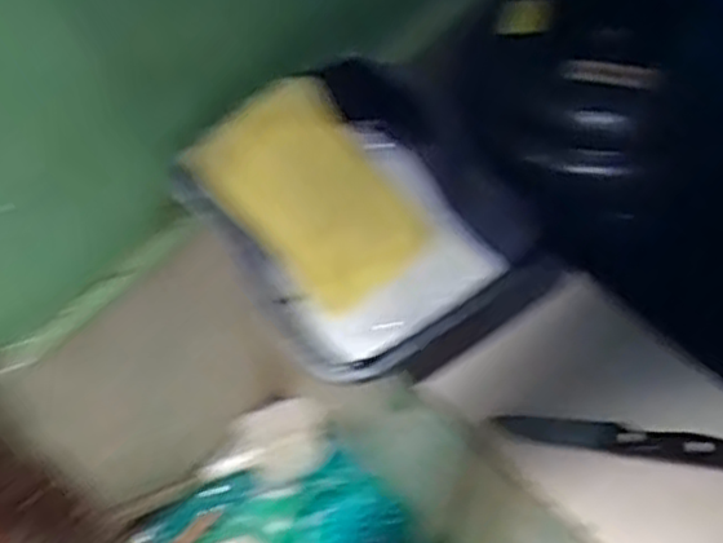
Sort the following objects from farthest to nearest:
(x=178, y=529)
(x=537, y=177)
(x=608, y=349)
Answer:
(x=178, y=529), (x=537, y=177), (x=608, y=349)

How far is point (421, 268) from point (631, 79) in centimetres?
20.1

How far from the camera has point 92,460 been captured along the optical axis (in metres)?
0.93

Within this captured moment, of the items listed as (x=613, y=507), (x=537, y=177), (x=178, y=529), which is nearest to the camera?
(x=613, y=507)

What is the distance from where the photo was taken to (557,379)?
584mm

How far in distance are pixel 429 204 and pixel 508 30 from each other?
0.16 metres

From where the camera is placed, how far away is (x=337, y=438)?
0.90 m

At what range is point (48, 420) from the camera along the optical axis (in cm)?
92.1

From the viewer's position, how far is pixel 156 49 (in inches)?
36.86

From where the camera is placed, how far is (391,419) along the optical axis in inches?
33.81

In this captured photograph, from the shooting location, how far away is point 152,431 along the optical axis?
94.2 centimetres

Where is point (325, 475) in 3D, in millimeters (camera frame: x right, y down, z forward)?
(-35, 203, 884)

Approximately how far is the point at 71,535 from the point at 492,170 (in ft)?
1.52

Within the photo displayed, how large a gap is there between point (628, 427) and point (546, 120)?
0.23 metres

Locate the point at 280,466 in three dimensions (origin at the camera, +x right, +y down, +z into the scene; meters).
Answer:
(-0.081, 0.195, 0.888)

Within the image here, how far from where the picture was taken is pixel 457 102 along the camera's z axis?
0.67 m

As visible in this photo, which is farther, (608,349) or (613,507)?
(608,349)

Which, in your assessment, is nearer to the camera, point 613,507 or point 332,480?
point 613,507

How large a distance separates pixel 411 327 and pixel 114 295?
0.21 meters

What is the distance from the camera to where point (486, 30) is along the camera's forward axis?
0.64 meters

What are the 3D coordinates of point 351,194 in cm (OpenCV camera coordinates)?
(-0.6, -5.1, 59.2)

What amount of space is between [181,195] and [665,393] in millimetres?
336
